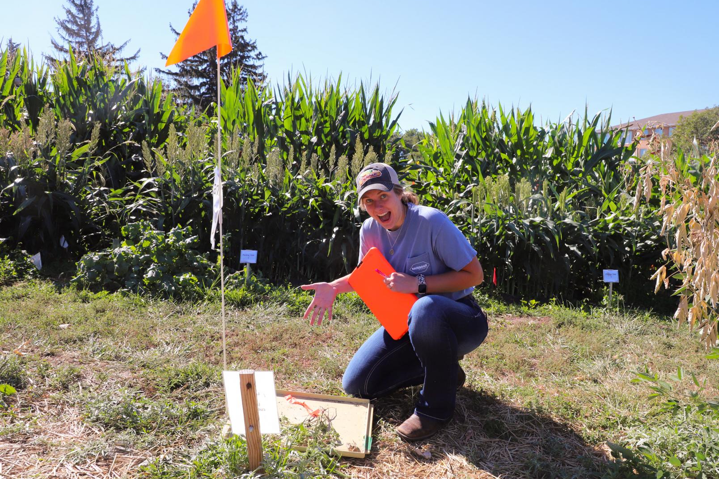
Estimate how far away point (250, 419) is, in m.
1.842
